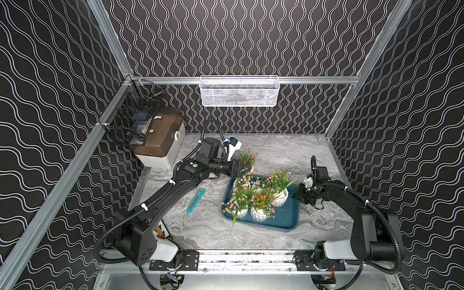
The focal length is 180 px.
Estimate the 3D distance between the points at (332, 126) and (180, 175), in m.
1.063
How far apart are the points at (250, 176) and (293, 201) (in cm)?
27.8
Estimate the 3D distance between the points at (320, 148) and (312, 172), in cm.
45.7
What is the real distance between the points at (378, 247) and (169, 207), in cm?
53.2
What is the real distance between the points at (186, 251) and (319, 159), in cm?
88.5
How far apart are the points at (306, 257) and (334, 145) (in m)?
0.761
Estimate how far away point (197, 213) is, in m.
0.886
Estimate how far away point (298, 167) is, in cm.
106.0
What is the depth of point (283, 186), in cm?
86.4
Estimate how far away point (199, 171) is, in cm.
55.6
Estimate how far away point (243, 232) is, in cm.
83.7
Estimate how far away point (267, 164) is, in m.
1.083
